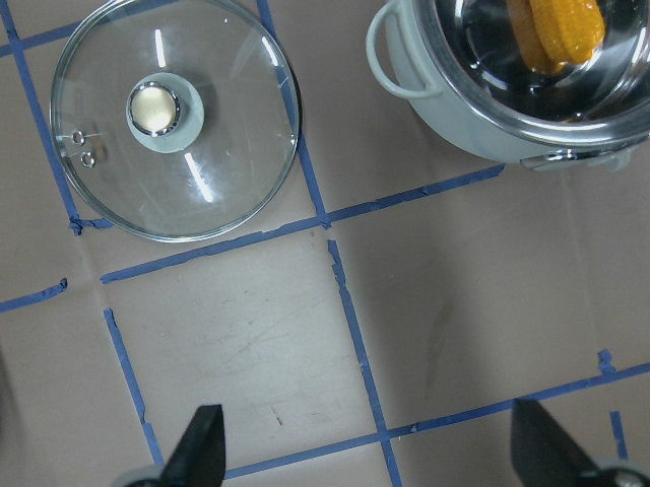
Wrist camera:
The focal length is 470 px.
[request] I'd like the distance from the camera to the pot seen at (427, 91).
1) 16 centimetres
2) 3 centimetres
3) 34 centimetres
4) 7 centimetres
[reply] 3) 34 centimetres
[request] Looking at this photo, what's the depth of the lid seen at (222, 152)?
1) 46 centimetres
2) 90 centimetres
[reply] 1) 46 centimetres
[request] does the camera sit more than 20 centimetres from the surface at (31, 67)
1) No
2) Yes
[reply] 2) Yes
